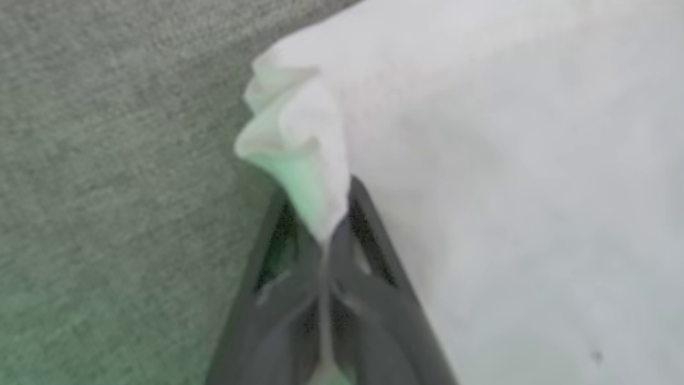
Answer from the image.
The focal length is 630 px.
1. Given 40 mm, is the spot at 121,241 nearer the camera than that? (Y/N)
N
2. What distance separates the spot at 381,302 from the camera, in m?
0.076 m
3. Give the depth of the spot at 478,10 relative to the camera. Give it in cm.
11.7 cm
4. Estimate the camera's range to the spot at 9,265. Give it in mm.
99 mm
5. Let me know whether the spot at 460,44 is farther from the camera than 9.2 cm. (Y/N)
Y
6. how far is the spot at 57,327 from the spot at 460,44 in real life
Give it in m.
0.082 m
